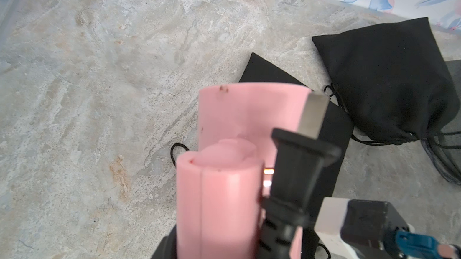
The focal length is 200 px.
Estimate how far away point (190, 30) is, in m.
0.35
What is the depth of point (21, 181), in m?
0.24
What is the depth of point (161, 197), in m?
0.26
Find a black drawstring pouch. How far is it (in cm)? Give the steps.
Location: (393, 88)
Edges: (368, 26), (414, 140)
Size in the image = sqrt((414 - 368)**2 + (140 - 26)**2) = 123 px
Physical size ~ 19.1 cm
Distance from the camera = focal length * physical size / size in the image = 200 * 19.1 / 123 = 31.1 cm
